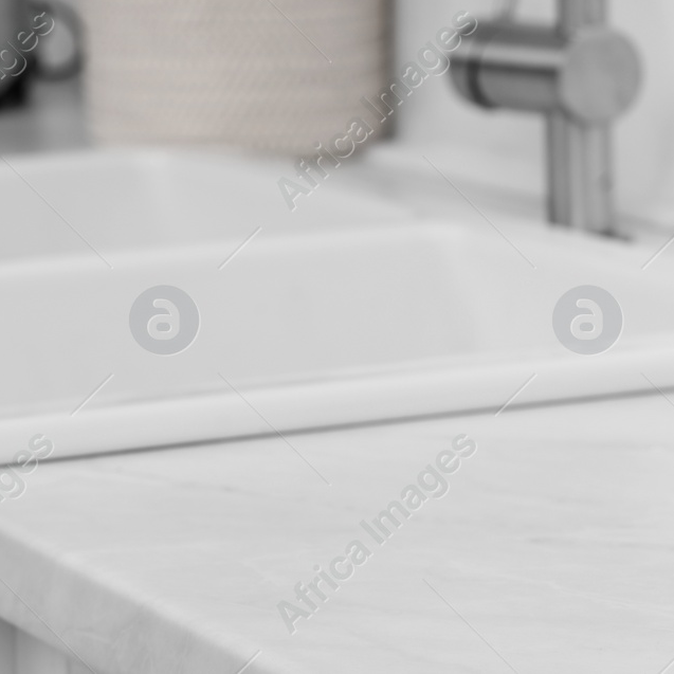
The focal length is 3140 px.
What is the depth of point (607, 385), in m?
1.50
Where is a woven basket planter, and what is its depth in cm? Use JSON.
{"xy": [230, 30], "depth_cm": 219.3}
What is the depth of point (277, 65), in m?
2.22
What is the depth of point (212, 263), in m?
1.83
